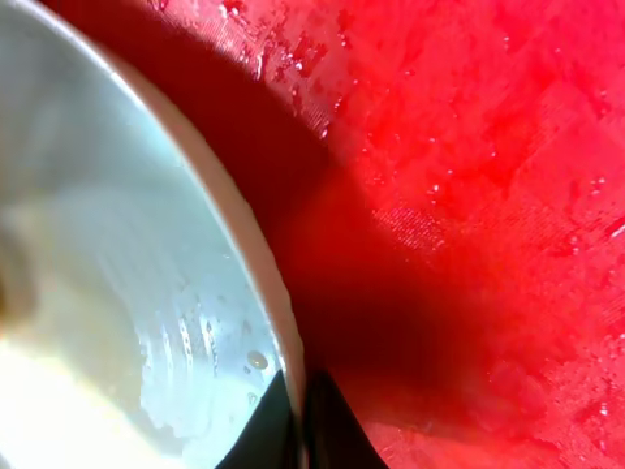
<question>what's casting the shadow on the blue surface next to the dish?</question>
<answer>the surface is actually red, and the shadow beside the rim looks like it comes from the dish.</answer>
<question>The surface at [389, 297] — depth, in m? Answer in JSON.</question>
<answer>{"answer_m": 0.085}</answer>
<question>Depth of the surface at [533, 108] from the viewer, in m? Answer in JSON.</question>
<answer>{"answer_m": 0.066}</answer>
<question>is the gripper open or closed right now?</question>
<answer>it looks closed, with its dark tips pinched together at the dish's rim.</answer>
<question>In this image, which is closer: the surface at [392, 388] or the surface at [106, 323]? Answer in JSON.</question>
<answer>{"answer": "surface at [392, 388]"}</answer>
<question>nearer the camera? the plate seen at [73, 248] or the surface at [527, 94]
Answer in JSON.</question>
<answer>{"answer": "surface at [527, 94]"}</answer>
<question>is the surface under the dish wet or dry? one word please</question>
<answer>wet</answer>
